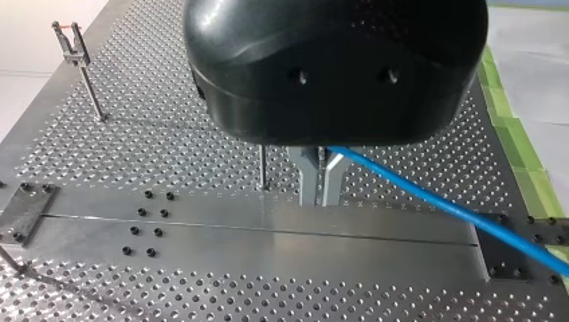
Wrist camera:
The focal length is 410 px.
[request] Distance of the clipped post at pixel 70,51 from the lens in centimeters? Tell me briefly.
[reply] I'd say 58.1 centimetres.
[request] Distance from the point at 291,246 to the clipped post at pixel 70,51 in centimeters? Tell me briefly.
[reply] My estimate is 41.6 centimetres.
[request] Estimate the distance between the camera and the point at 70,95. Give it in centimeters. Tell me briefly.
[reply] Approximately 71.5 centimetres.
[request] Which sits closer to the camera, the point at 168,235 or the point at 142,32, in this frame? Tell me briefly.
[reply] The point at 168,235 is closer.
[request] Measure how far the point at 69,269 and the point at 256,160 are from each other. Give it in centimeters. Tell me briefly.
[reply] approx 28.7 centimetres
[request] Okay, the point at 256,160 versus the point at 69,269: which one's closer to the camera? Tell me briefly.
[reply] It's the point at 69,269.
[request] Give me the range from the camera to the point at 291,246. Give it in centimeters. Tell me briefly.
[reply] The point at 291,246 sits about 52.7 centimetres away.
